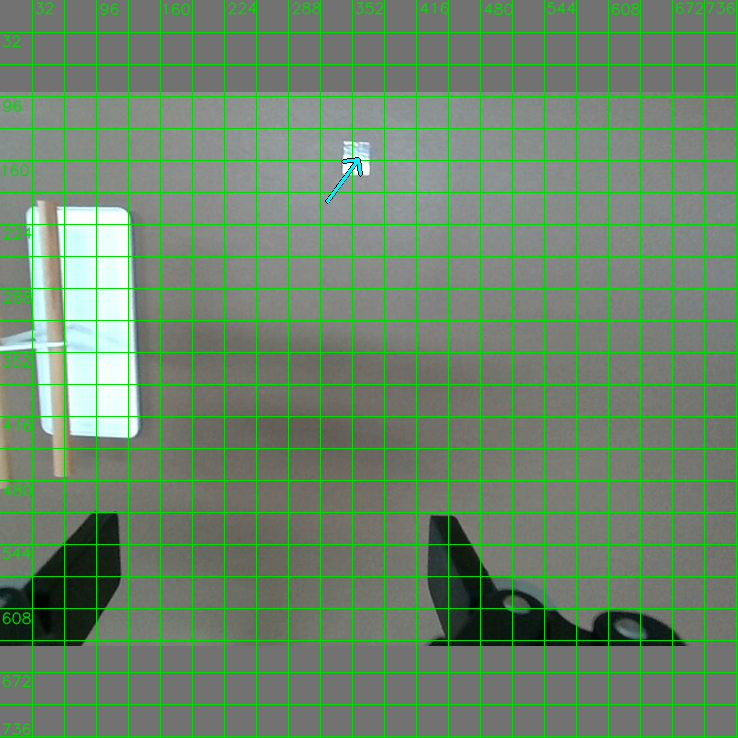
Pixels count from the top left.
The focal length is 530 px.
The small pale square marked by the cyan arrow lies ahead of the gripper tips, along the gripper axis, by 352 mm.
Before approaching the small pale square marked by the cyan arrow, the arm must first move 56 mm right and 191 mm up.
